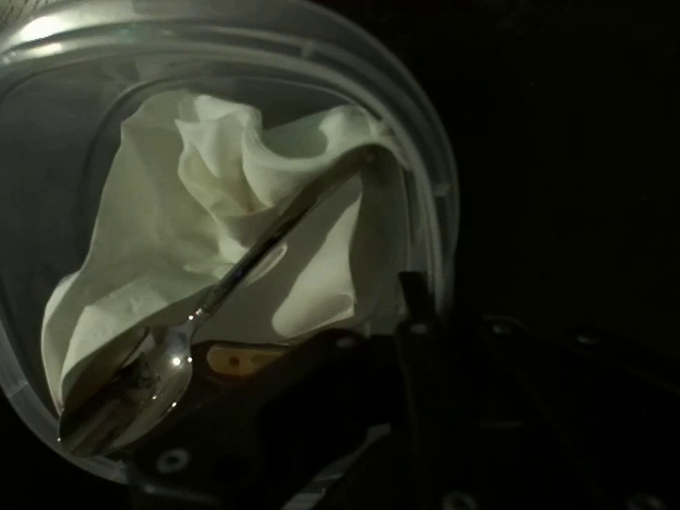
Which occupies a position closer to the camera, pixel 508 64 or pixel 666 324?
pixel 508 64

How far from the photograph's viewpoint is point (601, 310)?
0.309 metres

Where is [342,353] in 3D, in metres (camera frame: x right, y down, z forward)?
(0.000, 0.022, 0.117)

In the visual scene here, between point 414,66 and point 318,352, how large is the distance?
201 mm

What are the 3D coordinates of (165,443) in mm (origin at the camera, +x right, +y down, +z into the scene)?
(-30, 33, 89)

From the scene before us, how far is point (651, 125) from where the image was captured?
26.6 cm

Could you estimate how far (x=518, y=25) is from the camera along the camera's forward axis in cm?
25.7

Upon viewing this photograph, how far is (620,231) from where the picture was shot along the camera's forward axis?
289 millimetres

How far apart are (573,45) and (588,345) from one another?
0.632 ft

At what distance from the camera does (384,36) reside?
0.878 feet

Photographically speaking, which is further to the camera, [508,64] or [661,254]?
[661,254]

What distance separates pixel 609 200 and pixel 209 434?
263 millimetres

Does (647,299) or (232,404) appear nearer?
(232,404)

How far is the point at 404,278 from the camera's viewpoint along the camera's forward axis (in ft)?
0.533

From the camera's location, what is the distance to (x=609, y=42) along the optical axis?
0.833ft

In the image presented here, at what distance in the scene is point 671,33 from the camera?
249mm

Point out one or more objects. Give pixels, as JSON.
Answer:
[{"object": "metal spoon", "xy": [176, 358]}]
